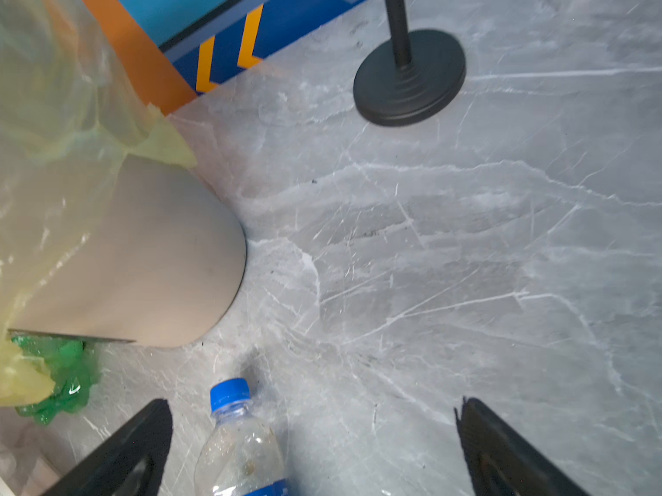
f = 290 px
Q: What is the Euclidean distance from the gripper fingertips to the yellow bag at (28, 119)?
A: Around 5.9 inches
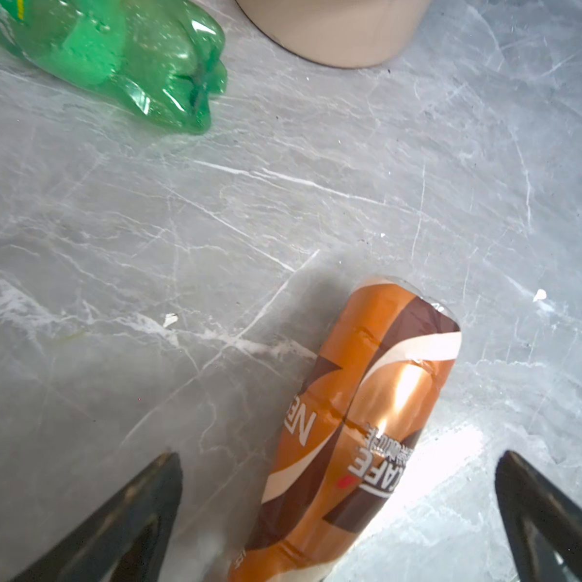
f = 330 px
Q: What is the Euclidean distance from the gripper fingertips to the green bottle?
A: Around 7.3 inches
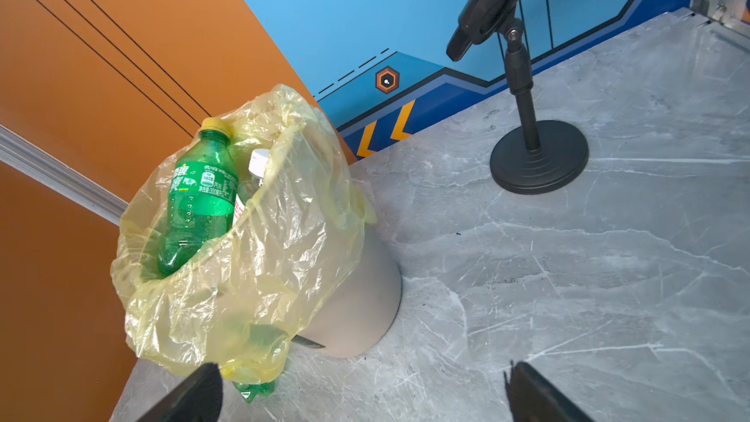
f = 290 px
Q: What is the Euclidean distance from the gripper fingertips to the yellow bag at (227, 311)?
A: Around 5.6 inches
